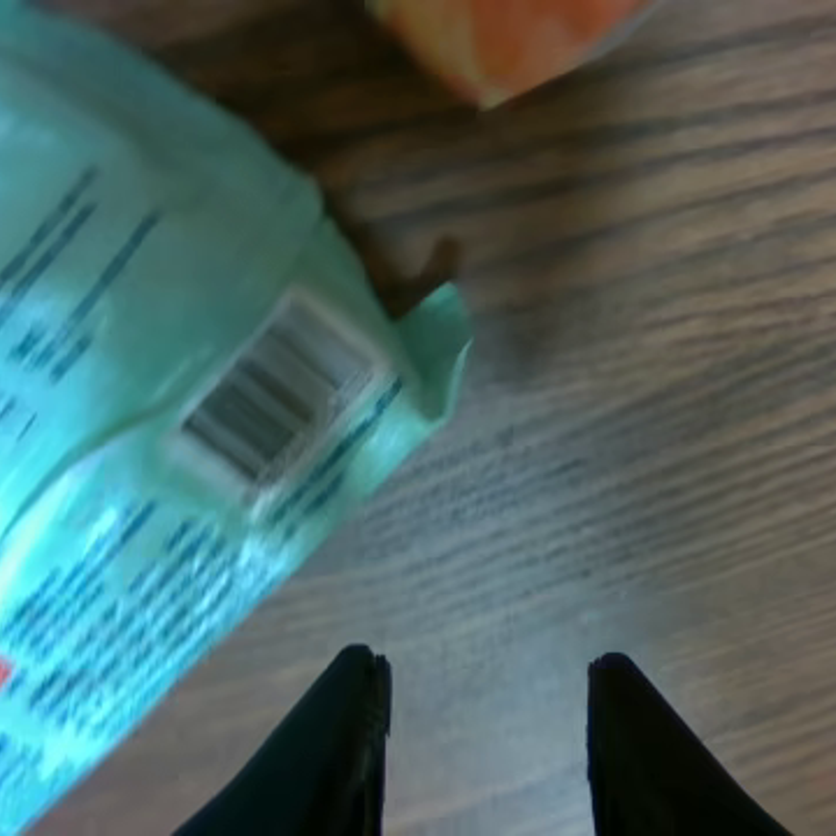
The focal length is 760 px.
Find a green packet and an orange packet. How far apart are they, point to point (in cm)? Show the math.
Green packet: pixel (103, 384), depth ≈ 8.5 cm
Orange packet: pixel (495, 45), depth ≈ 7.4 cm
Difference across the image ≈ 5.6 cm
Depth difference = 8.5 − 7.4 = 1.1 cm
Straight-line distance = √(difference across the image² + depth difference²) = √(5.6² + 1.1²) = 5.7 cm
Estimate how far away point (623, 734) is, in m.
0.078
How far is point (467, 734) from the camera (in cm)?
15.9
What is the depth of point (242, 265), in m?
0.086
